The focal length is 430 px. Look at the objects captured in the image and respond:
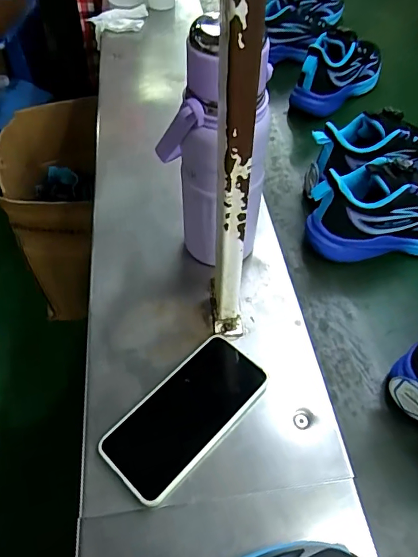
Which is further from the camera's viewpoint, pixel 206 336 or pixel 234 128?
pixel 206 336

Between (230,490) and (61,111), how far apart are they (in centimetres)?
111.3

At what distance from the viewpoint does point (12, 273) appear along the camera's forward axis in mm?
1658

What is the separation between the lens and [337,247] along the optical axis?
546 millimetres

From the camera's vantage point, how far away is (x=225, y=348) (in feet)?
1.468

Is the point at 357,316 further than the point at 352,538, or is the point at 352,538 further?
the point at 357,316

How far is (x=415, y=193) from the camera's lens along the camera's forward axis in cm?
49.5

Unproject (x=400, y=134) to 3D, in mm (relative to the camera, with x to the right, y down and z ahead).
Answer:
(249, -188, 562)

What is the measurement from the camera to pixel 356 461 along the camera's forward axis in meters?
0.409

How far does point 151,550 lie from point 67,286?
89.9 centimetres

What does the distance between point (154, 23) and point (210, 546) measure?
1.063m

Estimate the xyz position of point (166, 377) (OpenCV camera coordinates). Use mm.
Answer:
(-42, 98, 426)

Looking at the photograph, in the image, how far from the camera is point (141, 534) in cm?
35.2

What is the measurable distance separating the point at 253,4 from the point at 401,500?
1.345ft

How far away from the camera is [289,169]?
2.239ft

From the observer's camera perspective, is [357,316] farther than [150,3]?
No

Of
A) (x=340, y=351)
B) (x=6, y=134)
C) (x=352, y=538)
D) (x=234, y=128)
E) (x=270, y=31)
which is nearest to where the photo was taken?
(x=234, y=128)

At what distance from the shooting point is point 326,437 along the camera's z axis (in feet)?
1.308

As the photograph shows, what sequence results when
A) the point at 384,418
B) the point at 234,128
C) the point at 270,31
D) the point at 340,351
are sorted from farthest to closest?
the point at 270,31
the point at 340,351
the point at 384,418
the point at 234,128

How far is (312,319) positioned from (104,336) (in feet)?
0.779

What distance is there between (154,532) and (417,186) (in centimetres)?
44.5

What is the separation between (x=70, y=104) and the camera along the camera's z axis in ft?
3.844

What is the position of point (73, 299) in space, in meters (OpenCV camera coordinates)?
(-0.375, 0.058, 1.199)
